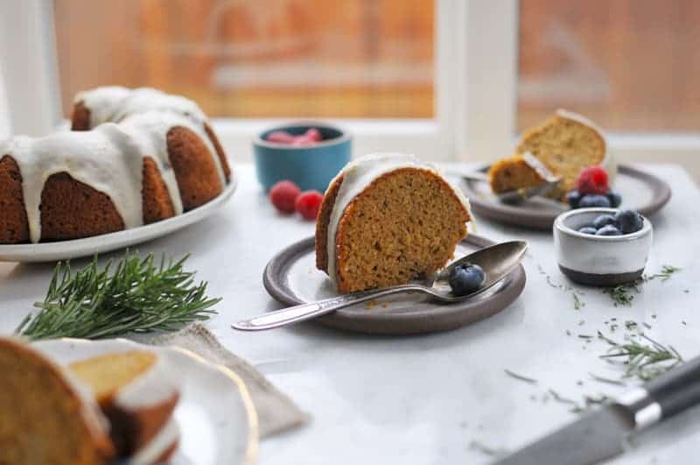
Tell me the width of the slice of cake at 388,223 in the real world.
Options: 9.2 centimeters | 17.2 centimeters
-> 9.2 centimeters
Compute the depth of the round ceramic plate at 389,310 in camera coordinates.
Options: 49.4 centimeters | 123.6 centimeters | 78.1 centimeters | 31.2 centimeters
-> 78.1 centimeters
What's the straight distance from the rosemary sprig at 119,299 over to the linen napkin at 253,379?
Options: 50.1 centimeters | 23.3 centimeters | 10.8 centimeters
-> 10.8 centimeters
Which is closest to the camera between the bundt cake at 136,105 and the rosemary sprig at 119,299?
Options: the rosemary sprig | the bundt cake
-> the rosemary sprig
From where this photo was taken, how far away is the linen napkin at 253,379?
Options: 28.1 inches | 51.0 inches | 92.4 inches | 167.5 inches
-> 28.1 inches
